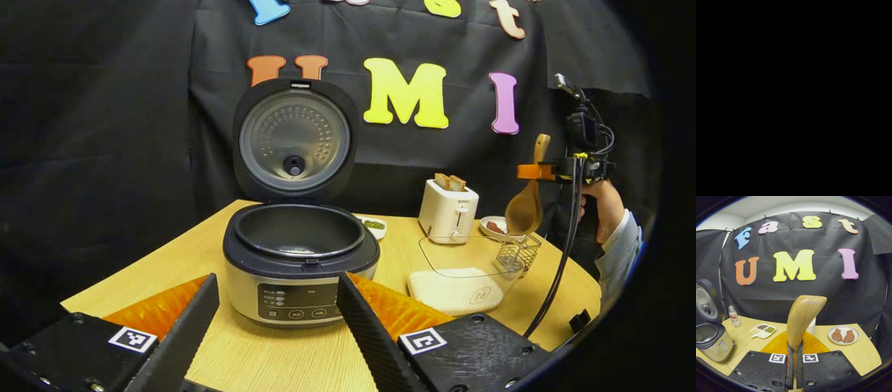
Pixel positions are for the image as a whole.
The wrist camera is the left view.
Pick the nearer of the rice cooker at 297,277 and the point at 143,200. the rice cooker at 297,277
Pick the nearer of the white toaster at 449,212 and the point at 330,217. the point at 330,217
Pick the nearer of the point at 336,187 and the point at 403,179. the point at 336,187
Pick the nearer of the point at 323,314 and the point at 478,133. the point at 323,314
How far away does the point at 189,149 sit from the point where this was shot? 34.3 inches
